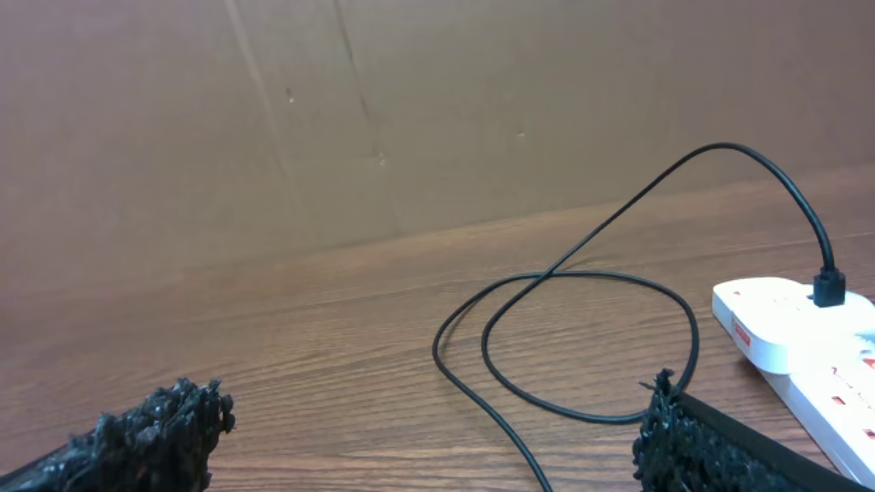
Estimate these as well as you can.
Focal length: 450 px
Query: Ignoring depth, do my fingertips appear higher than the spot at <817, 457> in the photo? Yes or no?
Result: yes
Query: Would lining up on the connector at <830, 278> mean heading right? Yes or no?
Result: yes
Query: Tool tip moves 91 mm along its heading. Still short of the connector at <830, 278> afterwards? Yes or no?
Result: yes
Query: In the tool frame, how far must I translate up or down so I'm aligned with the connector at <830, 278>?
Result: down 53 mm
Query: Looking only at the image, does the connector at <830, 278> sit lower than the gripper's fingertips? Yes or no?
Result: no
